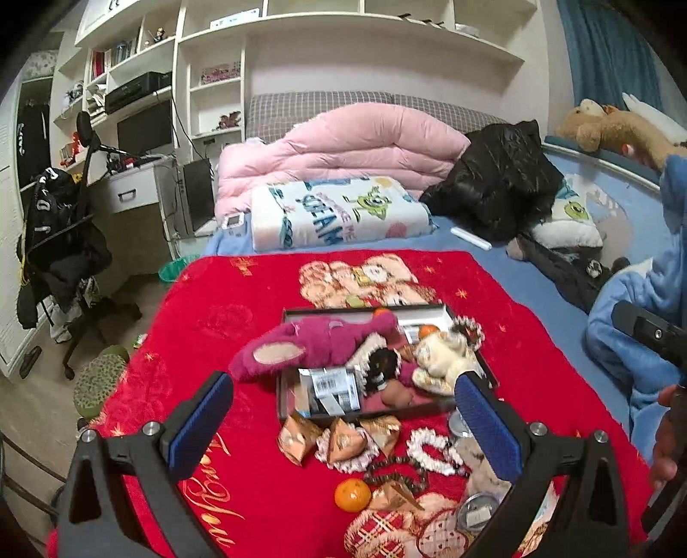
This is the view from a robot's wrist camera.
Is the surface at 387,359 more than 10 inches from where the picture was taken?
yes
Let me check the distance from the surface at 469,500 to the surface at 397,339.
About 11.7 inches.
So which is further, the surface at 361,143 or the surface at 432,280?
The surface at 361,143, by depth.
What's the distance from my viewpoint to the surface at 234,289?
It's 22.3 inches away.
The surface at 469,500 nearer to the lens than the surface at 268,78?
yes
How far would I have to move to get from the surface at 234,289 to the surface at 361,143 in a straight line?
roughly 33.2 inches
